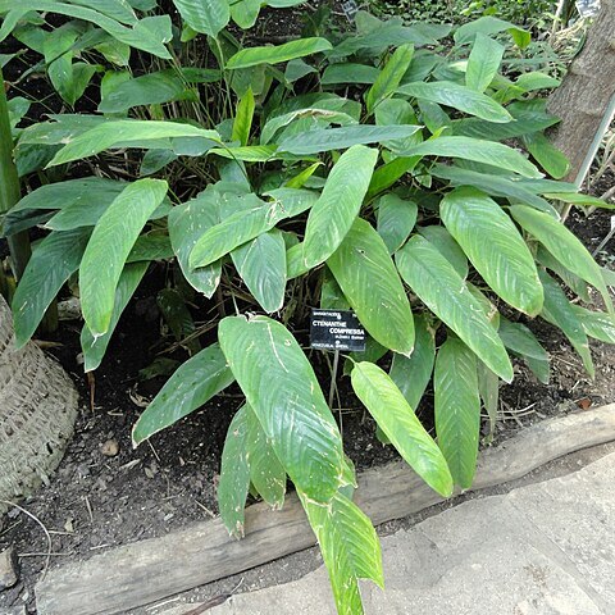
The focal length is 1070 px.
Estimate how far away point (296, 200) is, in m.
2.01
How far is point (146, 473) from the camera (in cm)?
219.6
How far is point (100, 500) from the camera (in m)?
2.14
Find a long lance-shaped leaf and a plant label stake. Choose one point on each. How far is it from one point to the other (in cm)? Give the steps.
Long lance-shaped leaf: at (286, 401), depth ≈ 170.1 cm
Plant label stake: at (336, 331), depth ≈ 195.6 cm
Offset in the image plane ≈ 13.7 cm
Depth offset = 195.6 − 170.1 = 25.5 cm
Distance = √(offset in the image plane² + depth offset²) = √(13.7² + 25.5²) = 28.9 cm
